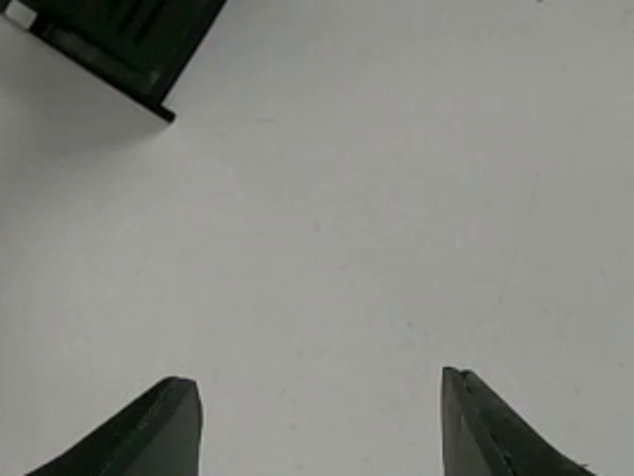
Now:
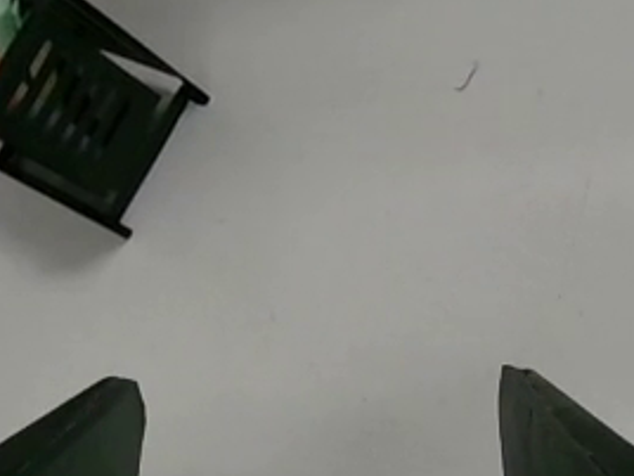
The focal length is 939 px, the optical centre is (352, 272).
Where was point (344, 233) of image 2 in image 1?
[400, 144]
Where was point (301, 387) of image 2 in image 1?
[342, 303]
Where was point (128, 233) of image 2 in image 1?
[171, 117]
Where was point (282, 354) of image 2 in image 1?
[324, 266]
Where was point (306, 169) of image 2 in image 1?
[363, 70]
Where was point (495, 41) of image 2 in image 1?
out of view
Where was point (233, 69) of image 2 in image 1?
out of view
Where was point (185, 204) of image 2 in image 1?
[230, 96]
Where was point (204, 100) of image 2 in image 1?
out of view
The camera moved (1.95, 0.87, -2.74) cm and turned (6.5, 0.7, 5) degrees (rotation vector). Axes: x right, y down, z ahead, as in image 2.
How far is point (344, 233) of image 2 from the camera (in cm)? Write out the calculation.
Same point in image 1: (400, 144)
Lens distortion: small
Without the rotation = (400, 144) rotated by (-6.5, -0.7, -5) degrees = (382, 248)
Shift in x = 382 − 344 = 38 px
Pixels from centre = 382 − 352 = 30 px
Depth = (focal length × move right − pixels from centre × move ahead) ÷ shift = (939 × 1.95 − 30 × (-2.74)) ÷ 38 = (1831.05 − (-82.2)) ÷ 38 = 1913.25 ÷ 38 = 50.3 cm
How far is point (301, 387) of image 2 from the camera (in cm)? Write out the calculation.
Same point in image 1: (342, 303)
Lens distortion: small
Without the rotation = (342, 303) rotated by (-6.5, -0.7, -5) degrees = (338, 412)
Shift in x = 338 − 301 = 37 px
Pixels from centre = 338 − 352 = -14 px
Depth = (focal length × move right − pixels from centre × move ahead) ÷ shift = (939 × 1.95 − (-14) × (-2.74)) ÷ 37 = (1831.05 − 38.36) ÷ 37 = 1792.69 ÷ 37 = 48.5 cm
